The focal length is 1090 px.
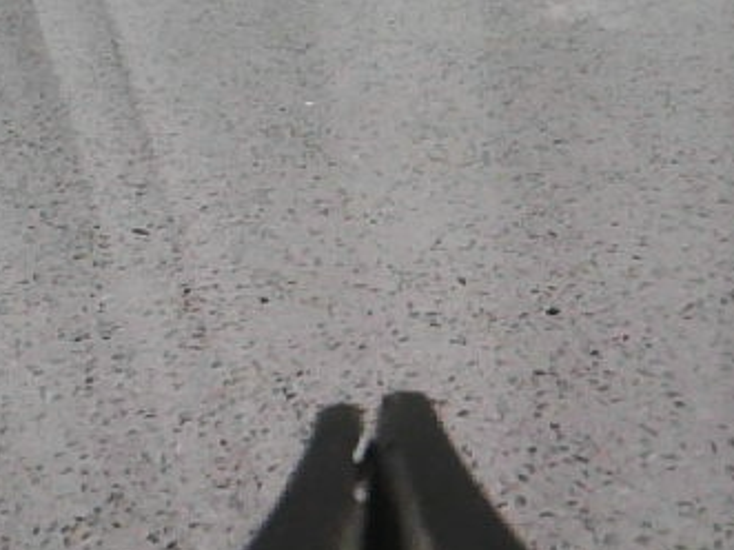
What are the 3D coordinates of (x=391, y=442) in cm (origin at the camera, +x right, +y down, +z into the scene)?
(0.2, 1.5, 10.2)

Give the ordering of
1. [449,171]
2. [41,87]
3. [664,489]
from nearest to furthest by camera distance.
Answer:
[664,489]
[449,171]
[41,87]

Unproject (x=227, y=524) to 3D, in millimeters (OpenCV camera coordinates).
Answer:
(-28, 49, 221)

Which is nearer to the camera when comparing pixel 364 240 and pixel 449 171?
pixel 364 240

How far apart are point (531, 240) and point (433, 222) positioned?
0.097ft

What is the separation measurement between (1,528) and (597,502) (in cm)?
11.9

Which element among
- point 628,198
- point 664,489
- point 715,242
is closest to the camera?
point 664,489

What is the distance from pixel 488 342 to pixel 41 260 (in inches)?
5.29

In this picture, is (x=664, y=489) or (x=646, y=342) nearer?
(x=664, y=489)

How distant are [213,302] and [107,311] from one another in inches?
1.11

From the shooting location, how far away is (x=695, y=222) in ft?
0.990

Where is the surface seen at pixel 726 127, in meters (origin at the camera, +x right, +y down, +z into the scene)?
(0.115, -0.047, 0.349)

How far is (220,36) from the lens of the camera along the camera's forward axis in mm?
463

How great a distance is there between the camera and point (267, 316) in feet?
0.922

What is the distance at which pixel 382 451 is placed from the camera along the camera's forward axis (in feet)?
0.330

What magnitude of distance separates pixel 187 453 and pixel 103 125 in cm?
18.7

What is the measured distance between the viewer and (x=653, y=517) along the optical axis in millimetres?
213

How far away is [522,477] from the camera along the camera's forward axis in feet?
0.738

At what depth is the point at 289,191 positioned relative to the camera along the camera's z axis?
1.107 ft

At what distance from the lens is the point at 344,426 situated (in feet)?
0.351

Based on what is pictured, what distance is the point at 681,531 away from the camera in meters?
0.210

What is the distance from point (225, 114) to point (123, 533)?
0.667 ft
